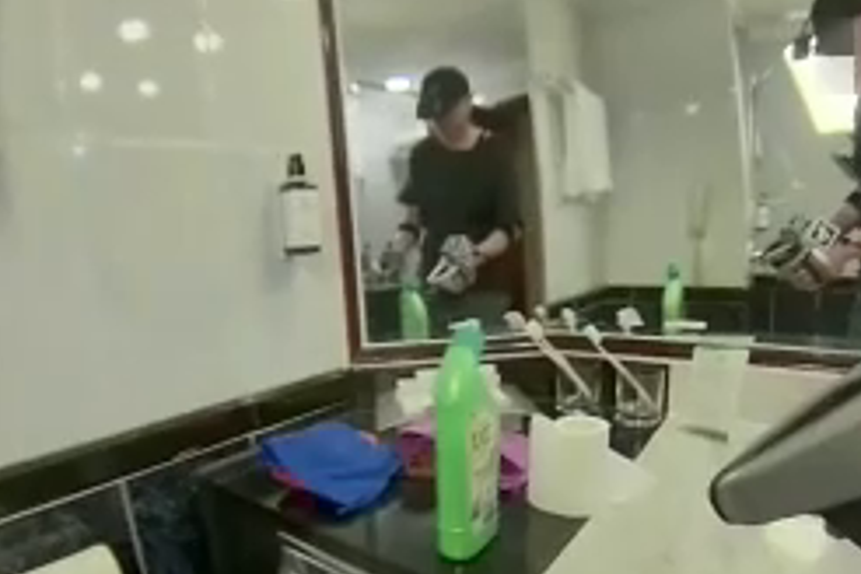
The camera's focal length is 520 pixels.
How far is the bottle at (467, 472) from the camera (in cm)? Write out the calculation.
Actual size ≈ 23.9 cm
Opposite edges: (467, 323), (467, 558)
Size in pixels = 558 - 323 = 235 px
Depth = focal length × actual size / size in pixels = 520 × 23.9 / 235 = 52.9 cm
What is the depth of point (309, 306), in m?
0.935
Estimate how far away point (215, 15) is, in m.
0.747
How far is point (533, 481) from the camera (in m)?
0.606
